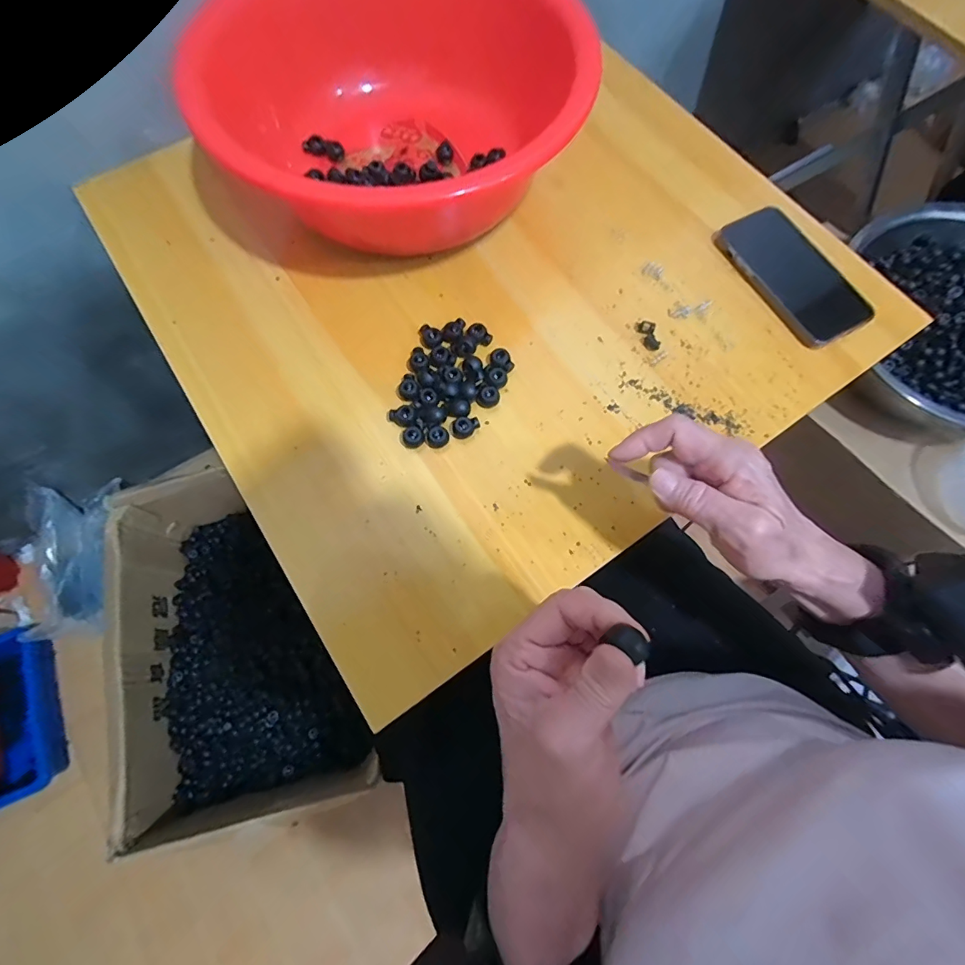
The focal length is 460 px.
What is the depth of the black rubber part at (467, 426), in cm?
38.0
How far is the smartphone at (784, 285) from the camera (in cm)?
43.6
